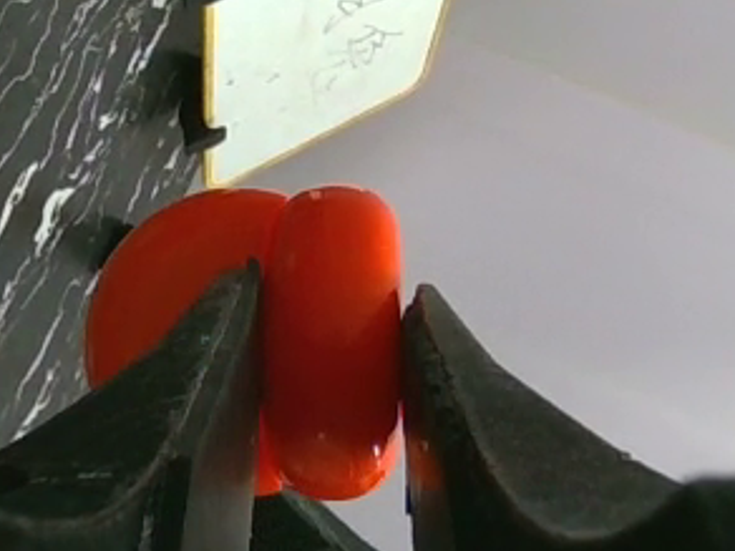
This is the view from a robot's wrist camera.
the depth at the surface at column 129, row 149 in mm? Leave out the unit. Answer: 607
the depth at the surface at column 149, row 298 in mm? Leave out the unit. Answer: 155
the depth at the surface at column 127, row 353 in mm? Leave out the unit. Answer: 154
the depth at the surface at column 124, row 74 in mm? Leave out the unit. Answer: 551
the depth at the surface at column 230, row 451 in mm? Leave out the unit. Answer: 106
